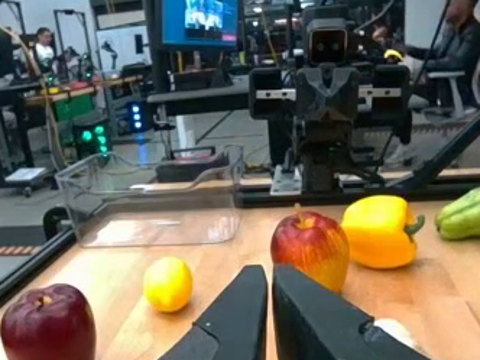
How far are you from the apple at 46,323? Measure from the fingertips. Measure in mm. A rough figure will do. The apple at 46,323 is 281 millimetres away.
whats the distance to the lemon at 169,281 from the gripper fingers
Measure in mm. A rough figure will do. About 365 millimetres from the lemon at 169,281.
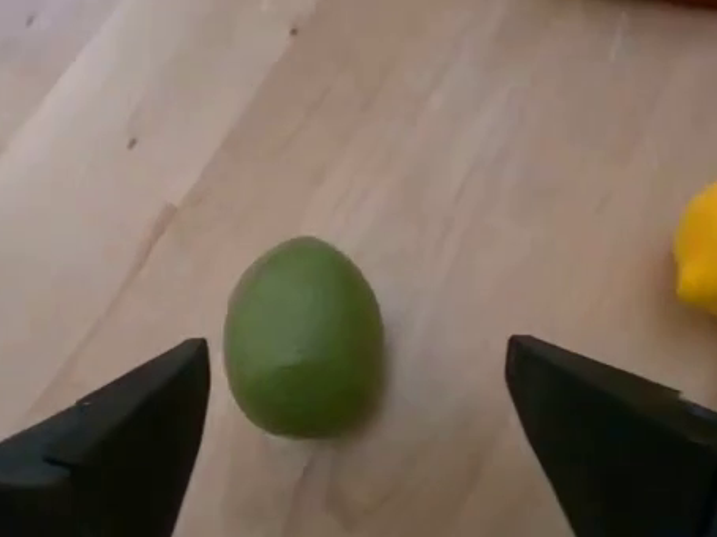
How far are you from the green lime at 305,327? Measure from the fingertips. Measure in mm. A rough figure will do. The green lime at 305,327 is 31 millimetres away.
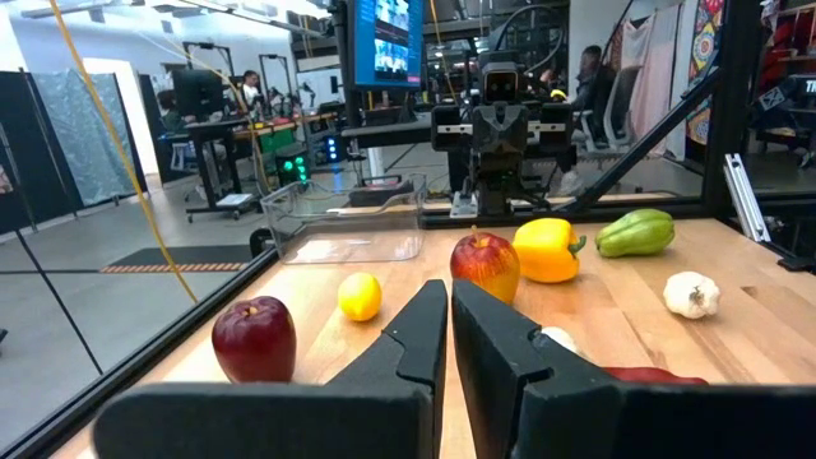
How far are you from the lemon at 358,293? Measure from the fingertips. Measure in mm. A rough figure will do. The lemon at 358,293 is 366 millimetres away.
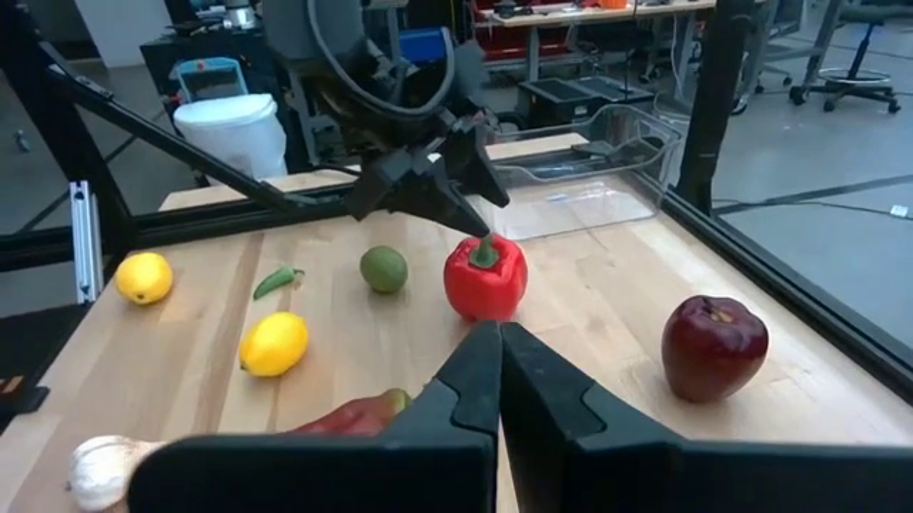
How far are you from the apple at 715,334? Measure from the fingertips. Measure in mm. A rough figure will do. The apple at 715,334 is 282 millimetres away.
